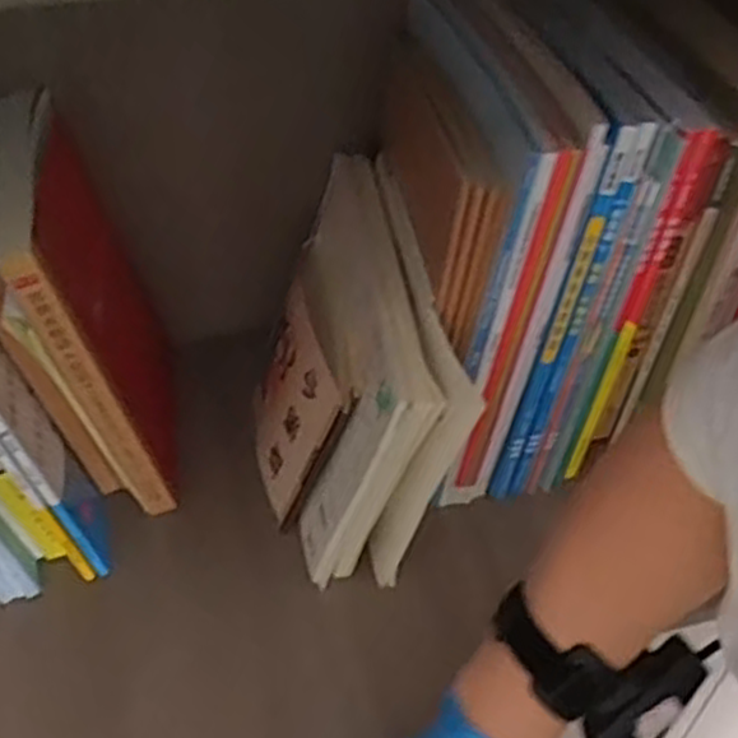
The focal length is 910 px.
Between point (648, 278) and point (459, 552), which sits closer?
point (648, 278)

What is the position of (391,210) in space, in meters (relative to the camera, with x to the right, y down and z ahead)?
(0.015, -0.102, 0.588)

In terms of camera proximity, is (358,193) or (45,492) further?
(358,193)

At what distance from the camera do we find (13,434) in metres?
0.488

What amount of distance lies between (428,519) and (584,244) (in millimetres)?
229

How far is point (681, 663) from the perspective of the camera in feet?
1.416

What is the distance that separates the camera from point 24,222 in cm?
47.1

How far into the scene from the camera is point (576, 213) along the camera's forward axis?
18.65 inches

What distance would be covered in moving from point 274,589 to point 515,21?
0.379 m

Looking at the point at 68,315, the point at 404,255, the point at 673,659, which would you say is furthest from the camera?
the point at 404,255

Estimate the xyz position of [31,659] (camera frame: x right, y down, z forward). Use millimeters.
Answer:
(-206, 178, 553)

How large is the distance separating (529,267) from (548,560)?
0.212 m

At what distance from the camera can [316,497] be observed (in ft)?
1.894

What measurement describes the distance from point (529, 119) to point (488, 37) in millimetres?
78

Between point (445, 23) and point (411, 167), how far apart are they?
0.107 metres

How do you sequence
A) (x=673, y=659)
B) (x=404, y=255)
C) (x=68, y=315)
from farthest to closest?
(x=404, y=255), (x=68, y=315), (x=673, y=659)

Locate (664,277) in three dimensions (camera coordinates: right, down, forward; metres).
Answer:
(0.181, -0.056, 0.556)

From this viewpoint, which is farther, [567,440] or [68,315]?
[567,440]

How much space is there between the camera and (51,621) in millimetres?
569

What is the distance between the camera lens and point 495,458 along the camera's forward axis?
23.82 inches

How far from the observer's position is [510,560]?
0.608 m

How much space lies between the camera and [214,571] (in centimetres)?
60.8

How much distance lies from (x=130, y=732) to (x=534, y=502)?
29.9 centimetres
